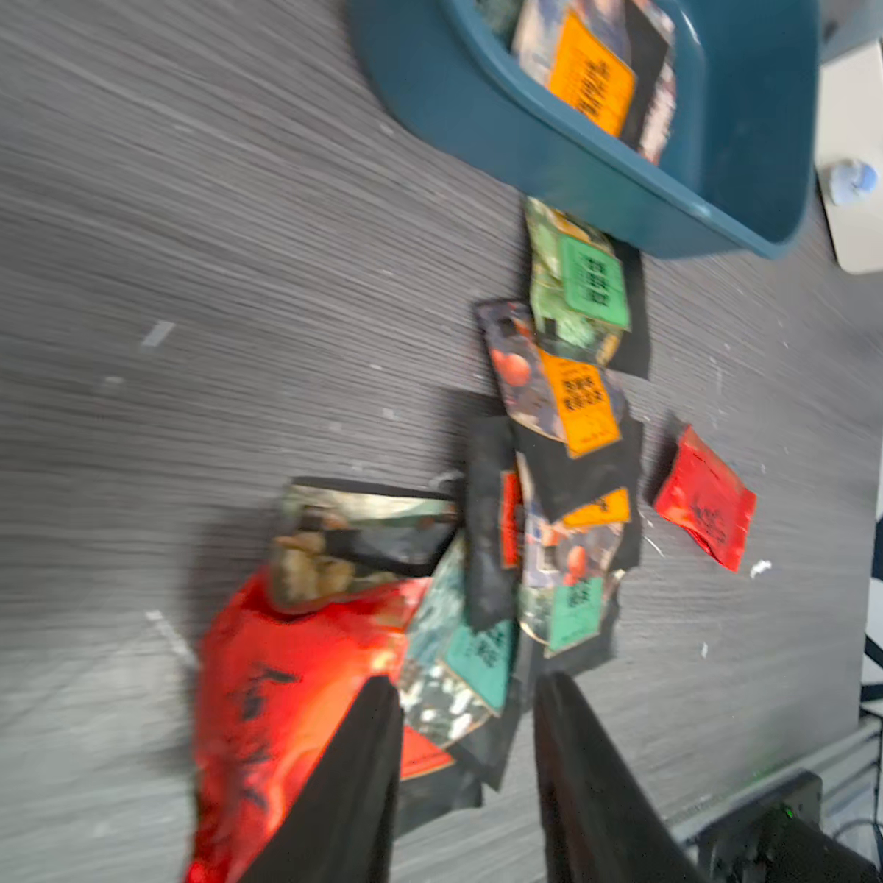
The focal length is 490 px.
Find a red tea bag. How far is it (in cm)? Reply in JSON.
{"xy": [704, 501], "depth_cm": 30.6}
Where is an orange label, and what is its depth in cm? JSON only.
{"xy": [581, 396], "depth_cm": 22.3}
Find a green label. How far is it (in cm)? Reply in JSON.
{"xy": [576, 614], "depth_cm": 21.9}
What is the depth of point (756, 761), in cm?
39.1
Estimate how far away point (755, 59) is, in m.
0.28
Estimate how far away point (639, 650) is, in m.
0.29
